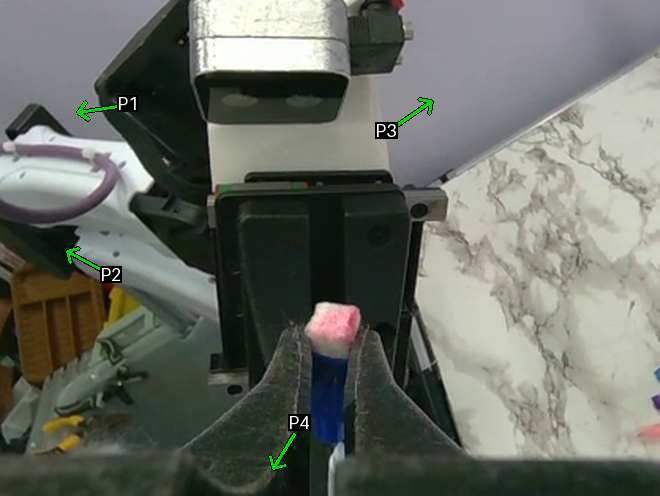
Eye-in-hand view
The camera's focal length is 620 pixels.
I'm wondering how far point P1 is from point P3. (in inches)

14.8 inches

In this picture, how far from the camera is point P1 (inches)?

25.6 inches

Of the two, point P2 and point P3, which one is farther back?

point P3

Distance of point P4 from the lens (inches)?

2.7 inches

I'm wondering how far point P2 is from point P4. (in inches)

19.7 inches

